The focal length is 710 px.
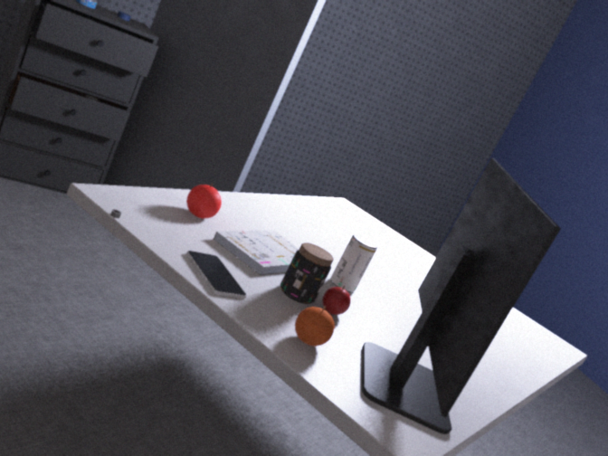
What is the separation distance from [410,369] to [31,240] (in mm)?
1947

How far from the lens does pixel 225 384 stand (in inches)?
96.04

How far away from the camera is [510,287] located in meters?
1.005

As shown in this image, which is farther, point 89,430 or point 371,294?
point 89,430

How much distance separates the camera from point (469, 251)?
4.089 ft

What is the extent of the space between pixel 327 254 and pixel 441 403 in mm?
476

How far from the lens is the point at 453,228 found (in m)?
1.474

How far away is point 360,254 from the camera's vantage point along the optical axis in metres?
1.602

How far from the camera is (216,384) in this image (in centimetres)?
241.4

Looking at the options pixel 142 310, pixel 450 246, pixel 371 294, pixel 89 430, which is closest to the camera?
pixel 450 246

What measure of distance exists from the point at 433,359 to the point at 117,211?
69.4 centimetres

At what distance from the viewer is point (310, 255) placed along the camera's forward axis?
1.422 metres

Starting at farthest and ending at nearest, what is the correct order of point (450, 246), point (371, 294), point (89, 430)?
point (89, 430)
point (371, 294)
point (450, 246)

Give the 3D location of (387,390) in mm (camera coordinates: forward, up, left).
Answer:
(1249, -284, -146)

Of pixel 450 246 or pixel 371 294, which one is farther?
pixel 371 294

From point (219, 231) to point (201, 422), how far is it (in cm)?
86.5

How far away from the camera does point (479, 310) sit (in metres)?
1.084

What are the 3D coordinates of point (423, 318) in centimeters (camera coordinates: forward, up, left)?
(126.8, -16.0, -21.2)

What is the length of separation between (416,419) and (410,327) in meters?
0.418

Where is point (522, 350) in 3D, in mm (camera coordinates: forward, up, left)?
(1812, -309, -551)

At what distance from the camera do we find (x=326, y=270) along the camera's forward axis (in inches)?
56.60

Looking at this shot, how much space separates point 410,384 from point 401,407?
10.7cm
